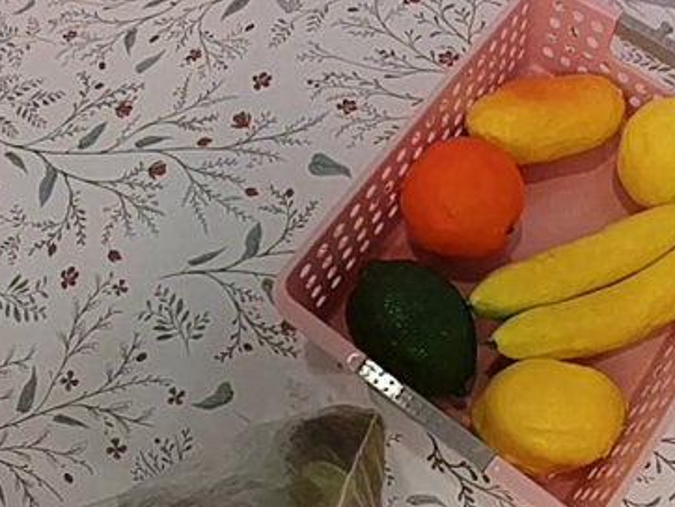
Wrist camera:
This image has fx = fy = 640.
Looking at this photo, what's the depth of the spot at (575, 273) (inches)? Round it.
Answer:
14 in
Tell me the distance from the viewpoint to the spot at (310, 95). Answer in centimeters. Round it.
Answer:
48 cm
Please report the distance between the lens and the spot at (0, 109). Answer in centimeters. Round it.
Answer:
52 cm
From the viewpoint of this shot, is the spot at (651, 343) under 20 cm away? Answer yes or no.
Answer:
no
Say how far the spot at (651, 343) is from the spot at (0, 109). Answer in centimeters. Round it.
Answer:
57 cm
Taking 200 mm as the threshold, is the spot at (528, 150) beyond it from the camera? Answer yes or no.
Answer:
yes
